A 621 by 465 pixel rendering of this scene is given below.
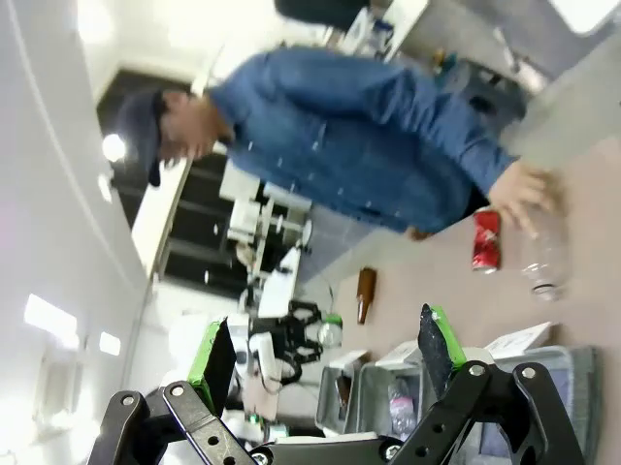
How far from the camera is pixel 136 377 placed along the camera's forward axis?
4.758 m

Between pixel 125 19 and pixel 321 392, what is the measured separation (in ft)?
16.969

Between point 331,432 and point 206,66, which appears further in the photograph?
point 206,66

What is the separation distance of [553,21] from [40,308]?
383.8 cm

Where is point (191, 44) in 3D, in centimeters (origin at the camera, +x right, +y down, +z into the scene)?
(-168.4, -275.4, 426.9)

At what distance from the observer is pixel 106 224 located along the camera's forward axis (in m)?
3.257

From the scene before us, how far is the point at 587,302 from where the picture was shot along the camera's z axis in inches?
16.65

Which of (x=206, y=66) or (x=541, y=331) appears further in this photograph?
(x=206, y=66)

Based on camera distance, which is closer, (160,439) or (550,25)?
(160,439)

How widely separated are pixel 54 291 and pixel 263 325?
2.493 metres

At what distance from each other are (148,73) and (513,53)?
508.0 centimetres

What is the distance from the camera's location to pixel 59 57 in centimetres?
153.0

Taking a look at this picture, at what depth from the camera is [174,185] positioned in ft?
19.425

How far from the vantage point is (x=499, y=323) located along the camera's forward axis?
606mm

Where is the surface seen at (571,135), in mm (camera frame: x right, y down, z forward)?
(1242, -496, 1311)

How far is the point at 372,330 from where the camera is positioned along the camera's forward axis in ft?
3.647

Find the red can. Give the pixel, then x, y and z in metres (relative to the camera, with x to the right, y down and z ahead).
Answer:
(485, 240), at (0.352, 0.004, 0.655)

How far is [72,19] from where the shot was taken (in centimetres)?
146.4
